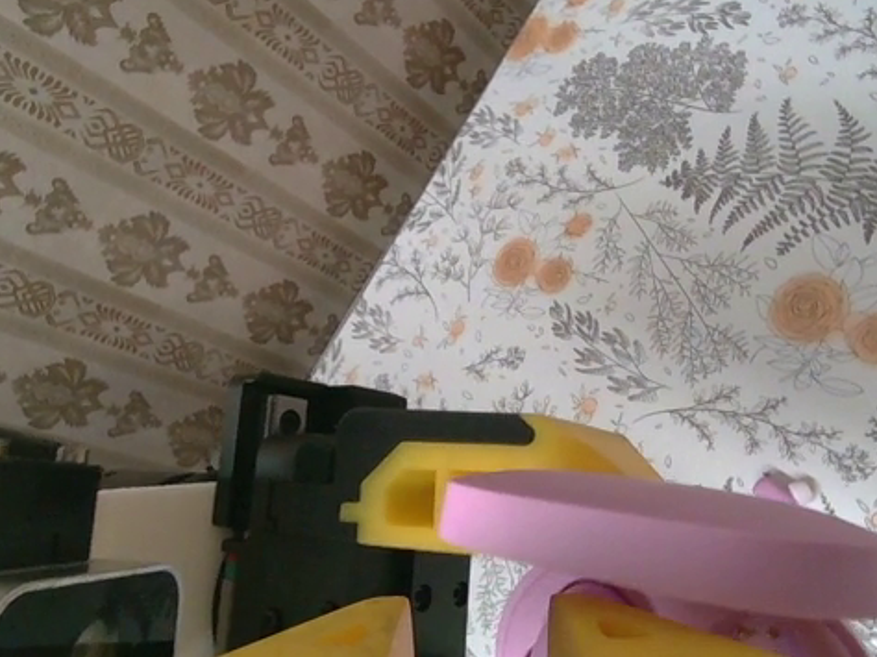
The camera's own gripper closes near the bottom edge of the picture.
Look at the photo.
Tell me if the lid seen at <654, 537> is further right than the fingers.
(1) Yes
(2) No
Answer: 1
